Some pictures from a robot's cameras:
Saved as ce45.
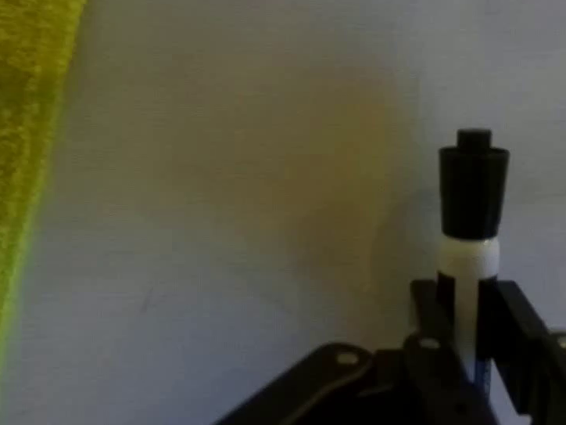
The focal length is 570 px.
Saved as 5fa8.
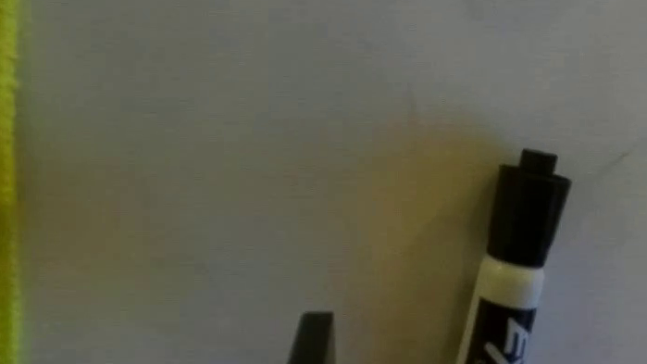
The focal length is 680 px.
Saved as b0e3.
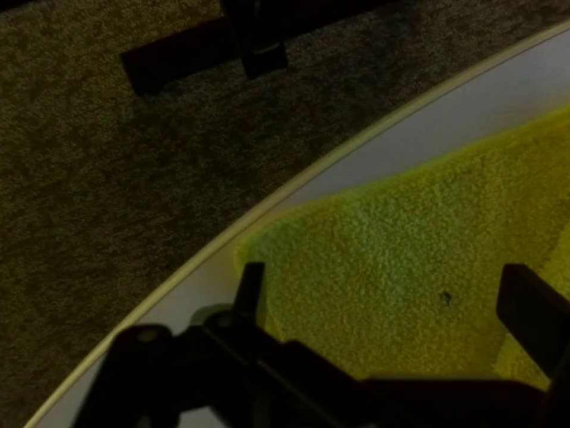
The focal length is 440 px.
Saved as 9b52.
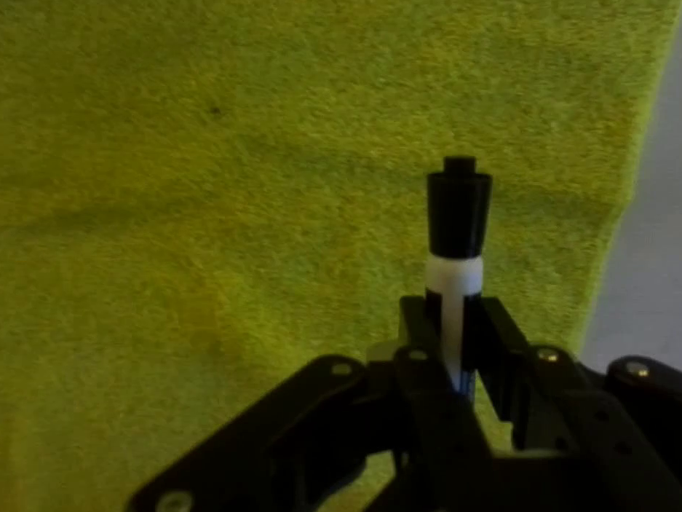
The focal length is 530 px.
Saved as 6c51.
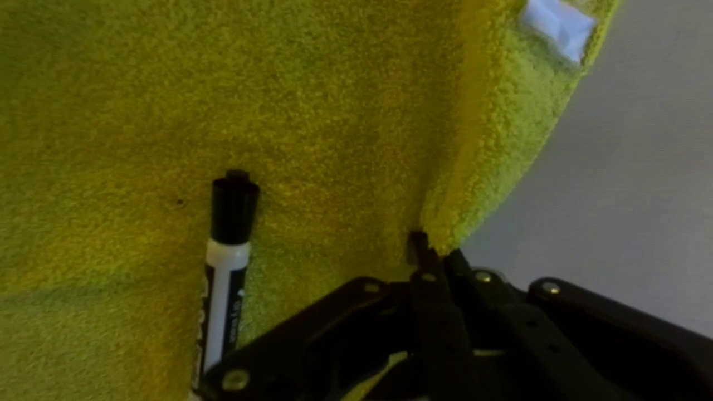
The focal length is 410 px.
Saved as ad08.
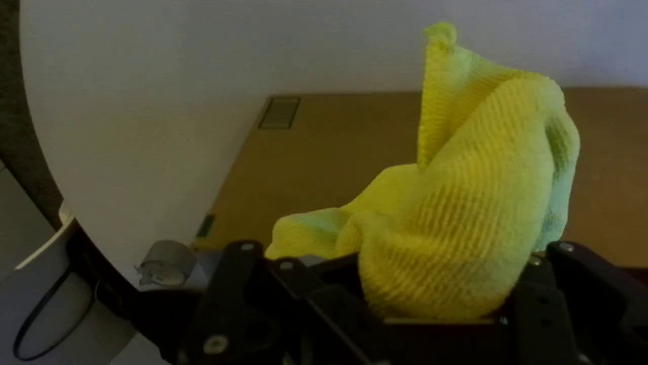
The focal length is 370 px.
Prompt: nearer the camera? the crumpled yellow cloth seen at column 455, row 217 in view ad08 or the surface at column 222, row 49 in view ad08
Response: crumpled yellow cloth seen at column 455, row 217 in view ad08

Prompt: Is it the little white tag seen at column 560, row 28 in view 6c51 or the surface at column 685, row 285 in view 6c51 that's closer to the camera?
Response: little white tag seen at column 560, row 28 in view 6c51

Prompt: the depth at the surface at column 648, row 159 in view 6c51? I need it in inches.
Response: 6.6

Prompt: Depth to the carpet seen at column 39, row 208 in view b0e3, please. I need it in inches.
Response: 35.8

